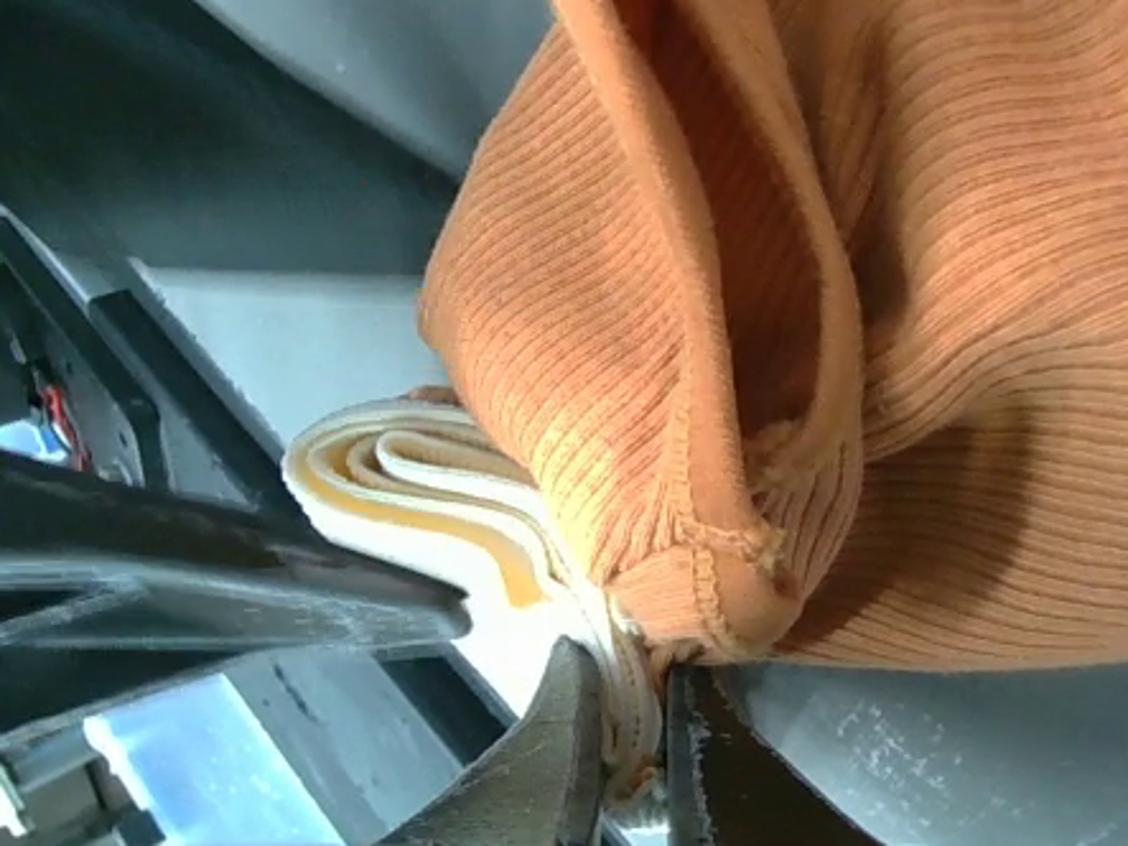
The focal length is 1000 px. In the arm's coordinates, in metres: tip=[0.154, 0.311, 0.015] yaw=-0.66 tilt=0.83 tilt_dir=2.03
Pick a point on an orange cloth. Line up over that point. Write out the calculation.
Orange cloth: at (940, 284)
Spot straight below the gripper: (649, 654)
Offset right in the image: about 0.042 m
Offset up in the image: about 0.068 m
Image right, in the arm's axes = (cos(yaw), sin(yaw)) = (cos(-0.66), sin(-0.66)) = (0.790, -0.613)
Image up, in the arm's axes = (-sin(yaw), cos(yaw)) = (0.613, 0.790)
Move = offset right * image right + offset up * image up = 0.042 * (0.790, -0.613) + 0.068 * (0.613, 0.790) = (0.075, 0.028) m
Goal = tip + move = (0.154, 0.311) + (0.075, 0.028) = (0.229, 0.339) m
Distance to move = sqrt(0.075^2 + 0.028^2) = 0.080 m
Lined up to begin with (within 0.02 m)? 0.080 >= 0.02, so no
